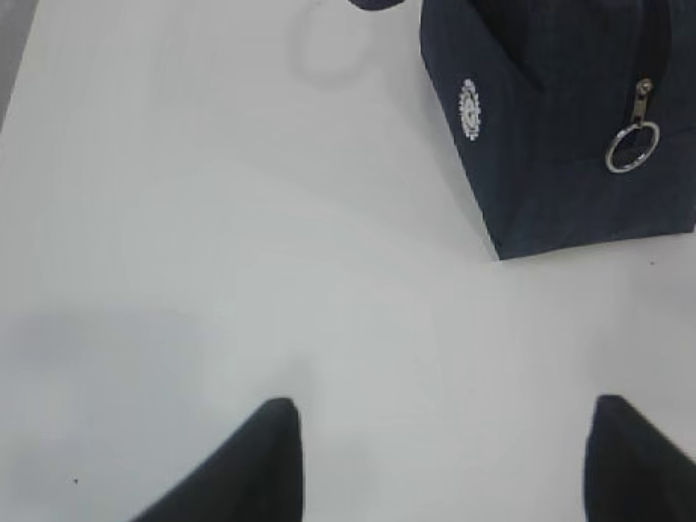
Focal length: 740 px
lateral gap from the gripper to the bag seen at (581, 80):
2.7 inches to the right
the bag seen at (581, 80) distance from viewpoint:
14.0 inches
the bag seen at (581, 80) vertical offset from gripper line, tool frame:
0.9 inches up
